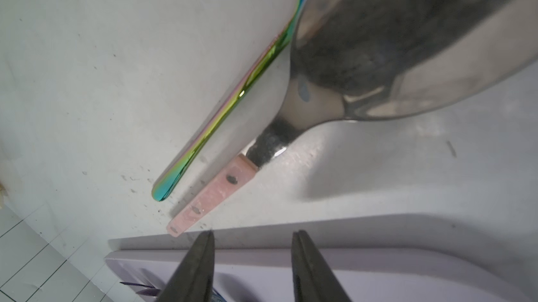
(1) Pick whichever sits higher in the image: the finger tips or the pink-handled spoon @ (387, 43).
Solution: the pink-handled spoon @ (387, 43)
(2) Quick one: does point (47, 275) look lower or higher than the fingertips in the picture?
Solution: lower
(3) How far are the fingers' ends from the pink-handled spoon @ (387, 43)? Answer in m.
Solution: ~0.086 metres
